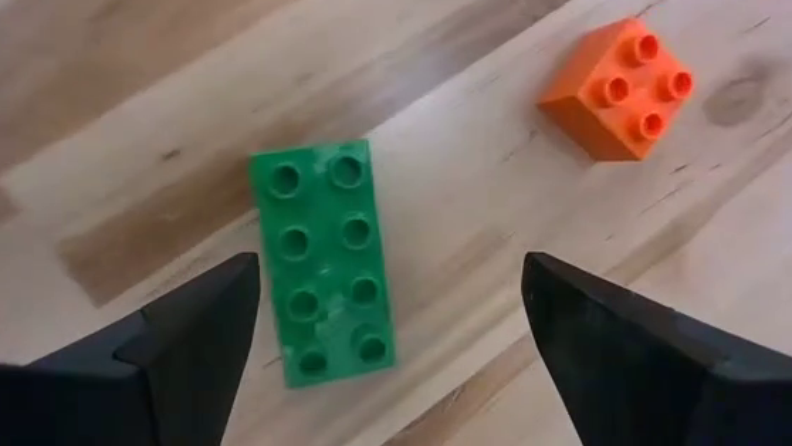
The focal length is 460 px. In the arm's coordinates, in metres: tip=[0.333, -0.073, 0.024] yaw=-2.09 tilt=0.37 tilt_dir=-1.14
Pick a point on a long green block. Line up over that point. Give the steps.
Long green block: pixel (324, 266)
Going straight down, the gripper lands at: (380, 265)
Gap right in the image: about -0.015 m
Gap up in the image: about 0.000 m
Image right, in the arm's axes = (cos(yaw), sin(yaw)) = (cos(-2.09), sin(-2.09)) = (-0.496, -0.868)
Image up, in the arm's axes = (-sin(yaw), cos(yaw)) = (0.868, -0.496)
Move = gap right * image right + gap up * image up = -0.015 * (-0.496, -0.868) + 0.000 * (0.868, -0.496) = (0.007, 0.013) m
Goal = tip + move = (0.333, -0.073) + (0.007, 0.013) = (0.340, -0.060) m
Length of the move = sqrt(0.007^2 + 0.013^2) = 0.015 m
Lined up before the move (within 0.02 m)? 0.015 < 0.02, so yes
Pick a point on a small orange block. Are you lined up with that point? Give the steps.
Small orange block: pixel (620, 84)
Going straight down, the gripper lands at: (380, 265)
Gap right in the image: about 0.075 m
Gap up in the image: about 0.051 m
Image right, in the arm's axes = (cos(yaw), sin(yaw)) = (cos(-2.09), sin(-2.09)) = (-0.496, -0.868)
Image up, in the arm's axes = (-sin(yaw), cos(yaw)) = (0.868, -0.496)
Move = gap right * image right + gap up * image up = 0.075 * (-0.496, -0.868) + 0.051 * (0.868, -0.496) = (0.007, -0.090) m
Goal = tip + move = (0.333, -0.073) + (0.007, -0.090) = (0.340, -0.163) m
Length of the move = sqrt(0.007^2 + (-0.090)^2) = 0.090 m
Lined up (within 0.02 m)? 0.090 >= 0.02, so no
